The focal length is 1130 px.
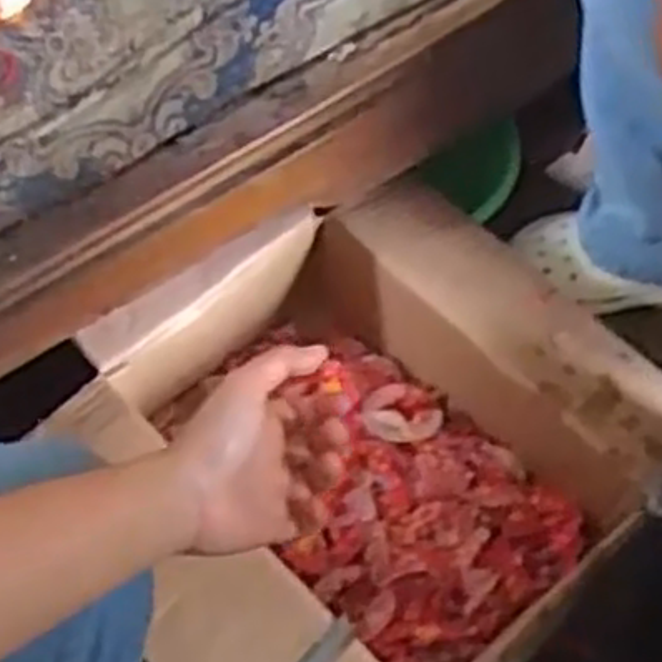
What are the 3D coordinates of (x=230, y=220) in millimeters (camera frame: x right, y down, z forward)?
(-73, -79, 813)

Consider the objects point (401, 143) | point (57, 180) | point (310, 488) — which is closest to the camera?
point (310, 488)

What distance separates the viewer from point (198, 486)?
0.48 metres

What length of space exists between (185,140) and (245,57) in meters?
0.07

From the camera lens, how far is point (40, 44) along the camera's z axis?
739mm

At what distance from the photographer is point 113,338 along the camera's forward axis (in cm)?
86.2

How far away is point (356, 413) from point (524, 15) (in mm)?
334

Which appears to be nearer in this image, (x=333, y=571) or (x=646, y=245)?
(x=333, y=571)

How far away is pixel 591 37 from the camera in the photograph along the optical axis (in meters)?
0.86

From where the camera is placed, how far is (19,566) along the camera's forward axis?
43.6cm

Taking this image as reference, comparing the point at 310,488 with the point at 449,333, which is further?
the point at 449,333

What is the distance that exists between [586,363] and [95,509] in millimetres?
553

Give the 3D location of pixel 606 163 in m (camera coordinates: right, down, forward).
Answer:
(0.226, -0.138, 0.984)

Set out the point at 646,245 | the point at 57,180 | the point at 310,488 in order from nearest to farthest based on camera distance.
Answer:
the point at 310,488
the point at 57,180
the point at 646,245

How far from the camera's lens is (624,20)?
32.60 inches

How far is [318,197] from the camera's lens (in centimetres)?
87.0

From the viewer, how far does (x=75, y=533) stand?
0.44 meters

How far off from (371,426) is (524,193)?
34.1cm

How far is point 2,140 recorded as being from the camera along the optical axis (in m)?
0.70

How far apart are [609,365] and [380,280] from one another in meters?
0.19

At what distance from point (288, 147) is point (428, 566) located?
339 millimetres

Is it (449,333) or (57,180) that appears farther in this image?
(449,333)

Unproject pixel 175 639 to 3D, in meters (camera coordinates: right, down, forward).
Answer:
(-0.112, 0.224, 0.801)
